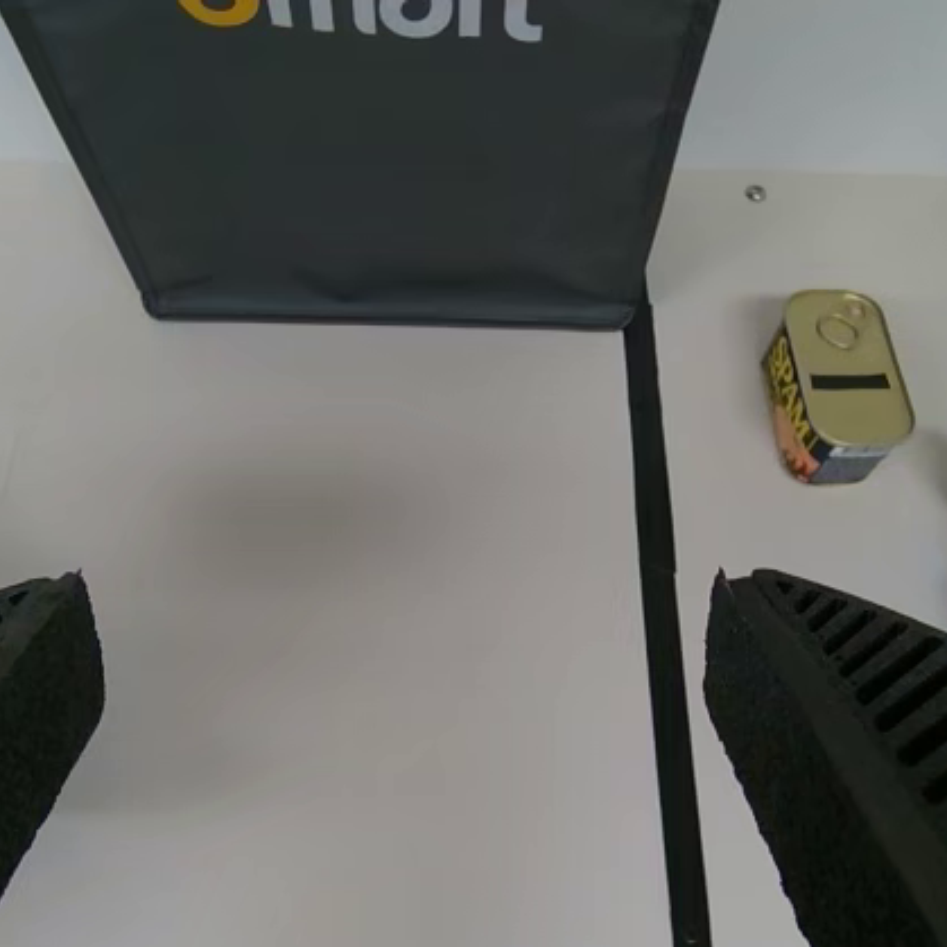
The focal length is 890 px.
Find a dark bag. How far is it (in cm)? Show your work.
Location: (292, 159)
Edge pixels: (80, 163), (672, 163)
Apparent span = 672 − 80 = 592 px
Physical span ≈ 29.5 cm
Distance = focal length × physical span / apparent span = 890 × 29.5 / 592 = 44.3 cm
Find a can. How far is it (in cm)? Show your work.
Location: (835, 378)
Edge pixels: (811, 292), (858, 480)
Apparent span = √((858 − 811)² + (480 − 292)²) = 194 px
Physical span ≈ 10.9 cm
Distance = focal length × physical span / apparent span = 890 × 10.9 / 194 = 50.0 cm
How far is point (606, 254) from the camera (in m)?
0.492
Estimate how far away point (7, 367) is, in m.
0.525
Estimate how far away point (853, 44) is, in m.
0.522
